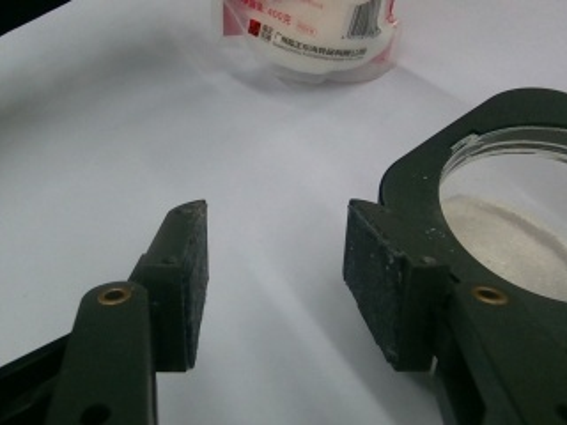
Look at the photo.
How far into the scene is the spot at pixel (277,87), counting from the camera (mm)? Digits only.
275
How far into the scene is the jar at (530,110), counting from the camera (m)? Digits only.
0.126
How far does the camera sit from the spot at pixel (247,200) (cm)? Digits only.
22.5
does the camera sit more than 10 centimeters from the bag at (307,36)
yep
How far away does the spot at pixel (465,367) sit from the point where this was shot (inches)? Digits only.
2.7
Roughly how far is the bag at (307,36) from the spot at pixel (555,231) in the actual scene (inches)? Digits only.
6.3
